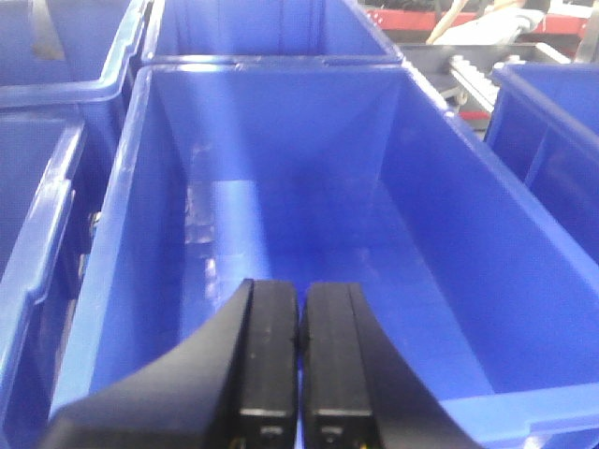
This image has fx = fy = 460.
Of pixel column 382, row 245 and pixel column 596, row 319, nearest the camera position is pixel column 596, row 319.
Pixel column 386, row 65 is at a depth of 24.3 in.
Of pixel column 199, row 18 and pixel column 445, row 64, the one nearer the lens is pixel column 199, row 18.
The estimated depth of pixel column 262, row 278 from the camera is 20.4 in.
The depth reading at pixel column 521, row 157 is 23.1 in.
